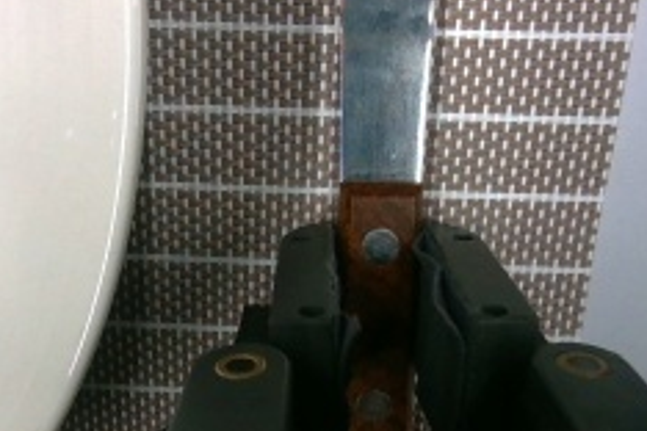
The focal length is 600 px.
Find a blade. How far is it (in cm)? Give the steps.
Pixel: (380, 142)
Opposite edges: (343, 72), (425, 73)
Apparent size = sqrt((425 - 343)**2 + (73 - 72)**2) = 82 px
Physical size ~ 1.2 cm
Depth = focal length * physical size / apparent size = 600 * 1.2 / 82 = 8.8 cm
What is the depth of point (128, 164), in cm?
7.7
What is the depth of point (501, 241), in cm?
10.7
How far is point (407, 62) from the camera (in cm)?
9.0
